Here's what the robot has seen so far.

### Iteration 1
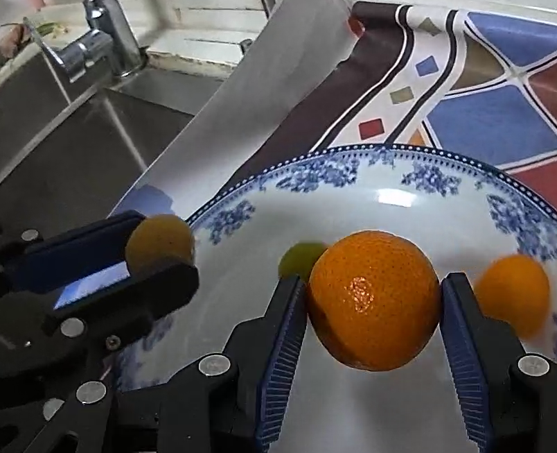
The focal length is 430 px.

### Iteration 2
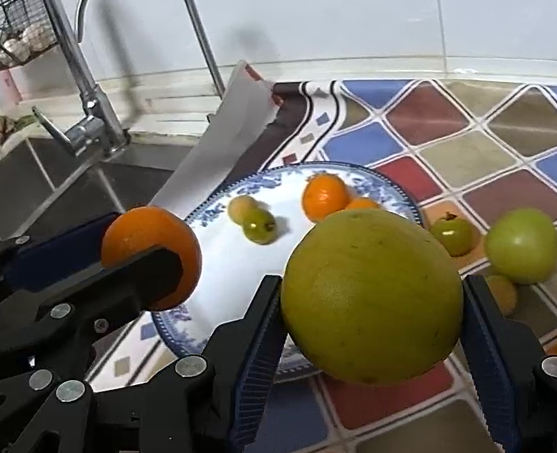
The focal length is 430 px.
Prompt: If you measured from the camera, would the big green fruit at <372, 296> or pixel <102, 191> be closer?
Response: big green fruit at <372, 296>

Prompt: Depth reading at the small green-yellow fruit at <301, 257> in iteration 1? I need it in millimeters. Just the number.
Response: 180

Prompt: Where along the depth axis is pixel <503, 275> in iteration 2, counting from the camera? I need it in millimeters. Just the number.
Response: 240

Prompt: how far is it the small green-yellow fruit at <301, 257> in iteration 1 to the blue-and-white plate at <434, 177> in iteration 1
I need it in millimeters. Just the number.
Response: 82

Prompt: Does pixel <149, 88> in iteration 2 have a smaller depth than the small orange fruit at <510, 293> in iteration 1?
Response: no

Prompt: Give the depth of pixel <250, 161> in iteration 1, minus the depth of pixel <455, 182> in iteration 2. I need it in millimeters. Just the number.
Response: -65

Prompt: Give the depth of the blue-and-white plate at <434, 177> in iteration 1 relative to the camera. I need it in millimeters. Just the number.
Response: 205

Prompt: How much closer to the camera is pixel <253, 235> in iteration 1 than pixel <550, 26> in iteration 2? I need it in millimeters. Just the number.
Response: 82

